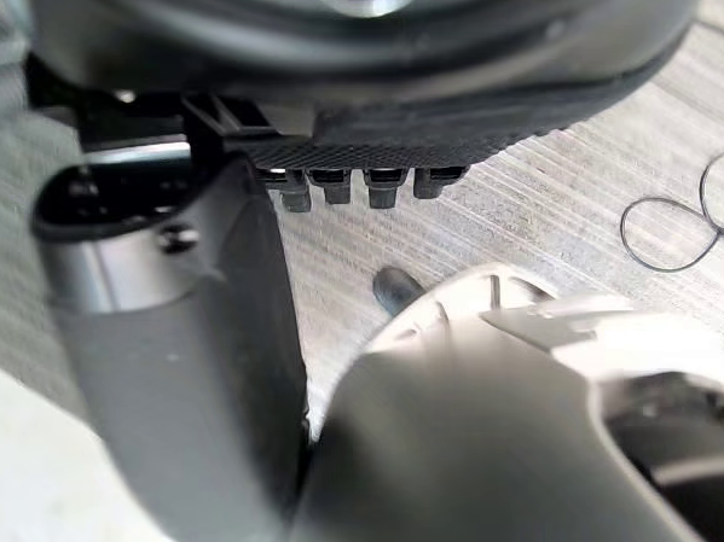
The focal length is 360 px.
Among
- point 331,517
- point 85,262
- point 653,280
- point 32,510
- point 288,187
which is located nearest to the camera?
point 85,262

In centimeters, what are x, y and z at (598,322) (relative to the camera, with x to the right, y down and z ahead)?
(8.7, 1.9, 13.5)

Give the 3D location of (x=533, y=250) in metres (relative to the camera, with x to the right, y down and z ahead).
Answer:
(0.292, -0.034, 0.626)

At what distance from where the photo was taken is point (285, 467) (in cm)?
6.8

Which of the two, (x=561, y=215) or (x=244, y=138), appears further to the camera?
(x=561, y=215)

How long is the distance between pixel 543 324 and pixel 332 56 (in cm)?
10.6

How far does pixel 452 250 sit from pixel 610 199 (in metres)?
0.280

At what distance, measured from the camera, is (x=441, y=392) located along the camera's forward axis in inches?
2.98

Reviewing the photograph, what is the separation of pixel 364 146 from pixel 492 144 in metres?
0.027

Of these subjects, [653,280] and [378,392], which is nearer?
[378,392]

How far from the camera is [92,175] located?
0.053 m

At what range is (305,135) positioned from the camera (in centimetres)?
6.8

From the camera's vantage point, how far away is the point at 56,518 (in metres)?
0.478

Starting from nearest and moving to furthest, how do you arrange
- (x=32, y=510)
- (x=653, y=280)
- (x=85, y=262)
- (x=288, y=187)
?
(x=85, y=262) → (x=288, y=187) → (x=32, y=510) → (x=653, y=280)

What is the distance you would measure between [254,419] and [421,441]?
1.19 inches

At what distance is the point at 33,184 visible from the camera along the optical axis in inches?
24.88

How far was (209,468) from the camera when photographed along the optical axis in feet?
0.195

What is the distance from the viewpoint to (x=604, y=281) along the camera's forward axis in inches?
24.76

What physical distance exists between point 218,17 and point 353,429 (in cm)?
7.1

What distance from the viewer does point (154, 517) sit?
0.209 feet

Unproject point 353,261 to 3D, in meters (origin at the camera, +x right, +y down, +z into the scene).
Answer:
(-0.015, -0.016, 0.630)

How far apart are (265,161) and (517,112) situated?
0.166ft

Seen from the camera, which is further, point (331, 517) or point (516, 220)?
point (516, 220)
